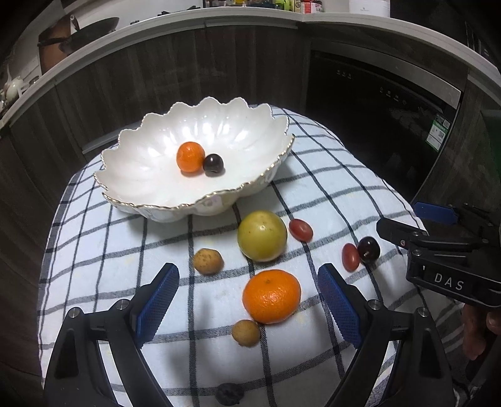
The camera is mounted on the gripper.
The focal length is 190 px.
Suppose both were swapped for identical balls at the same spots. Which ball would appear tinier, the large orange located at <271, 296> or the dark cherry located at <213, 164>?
The dark cherry.
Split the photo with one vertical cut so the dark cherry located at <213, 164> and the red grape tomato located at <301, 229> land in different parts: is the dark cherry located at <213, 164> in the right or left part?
Left.
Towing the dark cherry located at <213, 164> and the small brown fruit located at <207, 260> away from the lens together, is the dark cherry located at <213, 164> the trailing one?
No.
